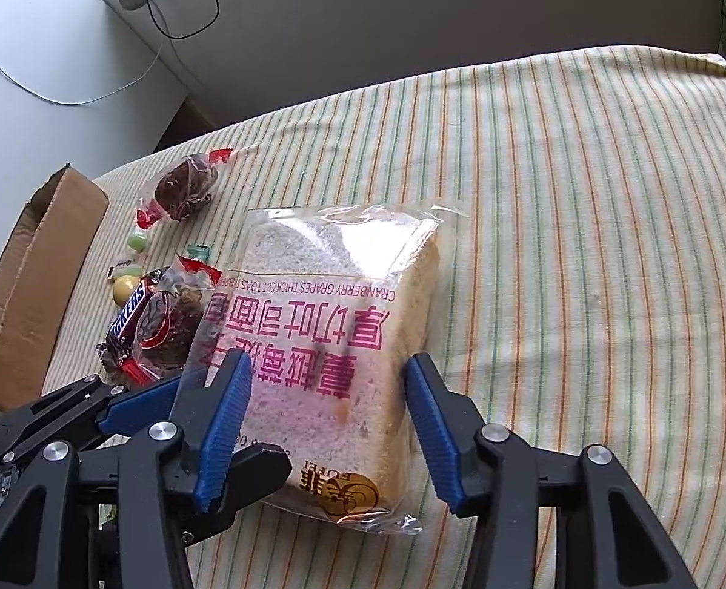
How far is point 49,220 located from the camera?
0.249m

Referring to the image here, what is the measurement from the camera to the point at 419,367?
0.357 feet

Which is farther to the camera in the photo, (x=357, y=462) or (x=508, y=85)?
(x=508, y=85)

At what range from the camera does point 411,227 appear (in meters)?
0.128

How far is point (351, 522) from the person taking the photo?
95 millimetres

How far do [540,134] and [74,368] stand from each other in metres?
0.362

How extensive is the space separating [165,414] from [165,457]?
3.16 inches

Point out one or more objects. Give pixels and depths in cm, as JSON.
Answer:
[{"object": "cardboard box", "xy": [31, 295], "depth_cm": 23.2}, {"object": "striped table", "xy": [595, 246], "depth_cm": 13.2}, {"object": "bread bag", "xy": [322, 362], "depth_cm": 11.2}]

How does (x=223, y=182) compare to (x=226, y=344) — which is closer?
(x=226, y=344)

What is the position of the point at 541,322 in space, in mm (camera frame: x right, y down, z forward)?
(69, 12, 132)

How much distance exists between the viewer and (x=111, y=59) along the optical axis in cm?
49.4

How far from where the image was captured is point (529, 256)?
5.65 inches

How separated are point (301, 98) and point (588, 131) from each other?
65.3cm

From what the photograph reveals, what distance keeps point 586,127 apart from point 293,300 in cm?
16.5

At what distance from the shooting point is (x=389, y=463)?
0.101 meters

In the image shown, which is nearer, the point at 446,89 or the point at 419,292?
the point at 419,292

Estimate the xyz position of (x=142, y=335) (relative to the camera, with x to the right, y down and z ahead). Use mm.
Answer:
(-115, 24, 172)

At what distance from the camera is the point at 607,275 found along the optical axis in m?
0.126
